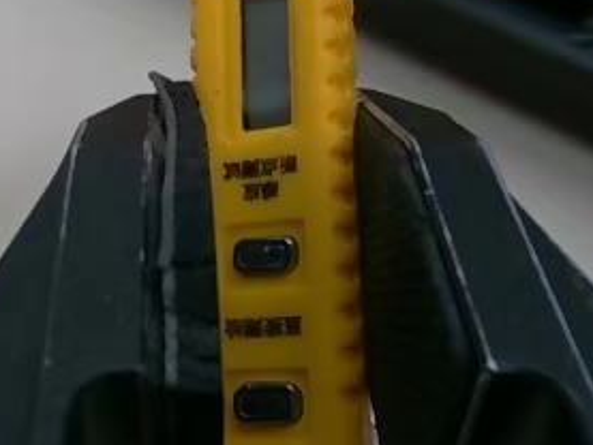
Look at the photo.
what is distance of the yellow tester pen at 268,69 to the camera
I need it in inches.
Close to 3.3 in.
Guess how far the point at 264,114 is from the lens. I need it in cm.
I'd say 8.4 cm.
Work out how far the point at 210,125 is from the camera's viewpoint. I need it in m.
Maybe 0.084 m.
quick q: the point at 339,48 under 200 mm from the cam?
Yes.
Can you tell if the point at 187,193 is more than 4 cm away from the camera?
Yes.
